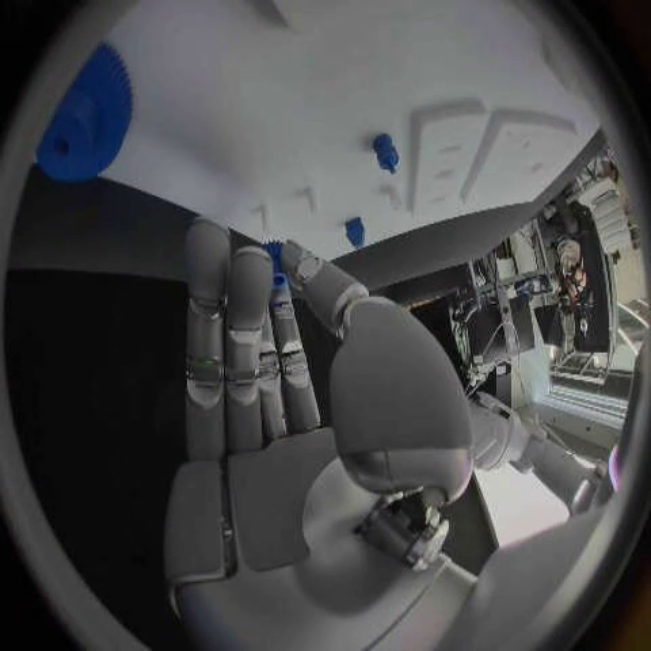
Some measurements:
how much behind the surface at (x=375, y=125) is the surface at (x=309, y=166)
2.5 centimeters

Could you estimate how far the surface at (x=299, y=208) is from the camera?
14.6 centimeters

need distance the surface at (x=377, y=224) to the surface at (x=309, y=166)
12.0 centimeters

Depth to the surface at (x=354, y=144), please.
9.5 centimeters

distance from camera to the surface at (x=377, y=224)?
20.0 centimeters

From where this photo was taken, how far away is the surface at (x=313, y=194)?
13.2 centimeters

What distance separates the surface at (x=231, y=204) from the camera?
11.8 centimeters

